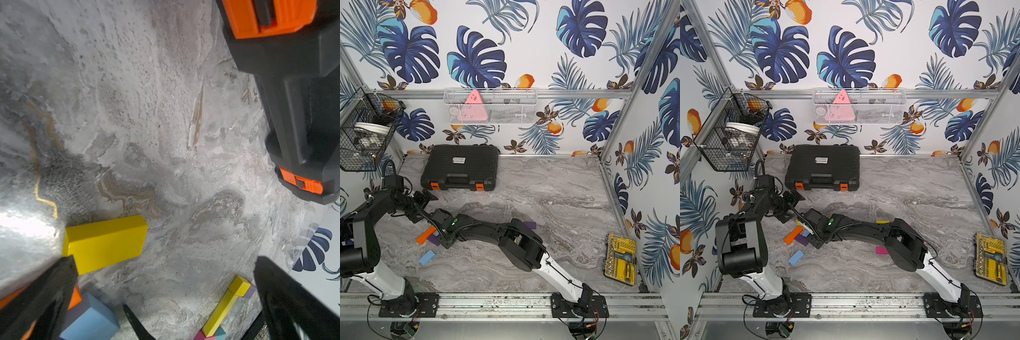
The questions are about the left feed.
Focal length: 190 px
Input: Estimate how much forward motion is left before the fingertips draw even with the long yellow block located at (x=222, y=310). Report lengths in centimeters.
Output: 14.1
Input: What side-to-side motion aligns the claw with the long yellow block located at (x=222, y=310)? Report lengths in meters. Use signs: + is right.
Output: +0.110
